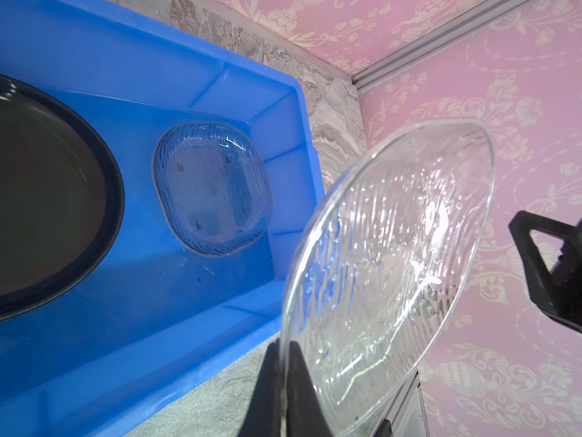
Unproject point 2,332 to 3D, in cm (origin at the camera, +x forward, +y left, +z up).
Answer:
(16.3, 19.8, -7.3)

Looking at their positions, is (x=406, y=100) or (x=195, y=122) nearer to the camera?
(x=195, y=122)

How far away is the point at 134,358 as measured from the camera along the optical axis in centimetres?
19.2

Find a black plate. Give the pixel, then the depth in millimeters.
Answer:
[14,196], 163 millimeters

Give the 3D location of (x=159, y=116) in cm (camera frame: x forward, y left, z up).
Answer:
(25.6, 14.0, 10.2)

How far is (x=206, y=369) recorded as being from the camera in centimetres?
16.9

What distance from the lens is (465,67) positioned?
1.782 ft

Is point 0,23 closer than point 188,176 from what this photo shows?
Yes

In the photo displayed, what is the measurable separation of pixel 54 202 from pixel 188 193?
0.362 feet

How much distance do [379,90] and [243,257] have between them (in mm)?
593

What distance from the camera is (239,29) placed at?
0.367 meters

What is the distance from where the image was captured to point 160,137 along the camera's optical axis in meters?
0.235

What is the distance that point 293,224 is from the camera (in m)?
0.318

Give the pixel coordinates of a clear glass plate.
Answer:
(391,264)

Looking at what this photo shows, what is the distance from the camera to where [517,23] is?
483mm

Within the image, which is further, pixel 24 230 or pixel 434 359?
pixel 434 359

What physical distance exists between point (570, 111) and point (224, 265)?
0.658 meters

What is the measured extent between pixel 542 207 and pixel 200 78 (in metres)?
0.652

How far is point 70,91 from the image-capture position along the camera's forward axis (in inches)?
7.99
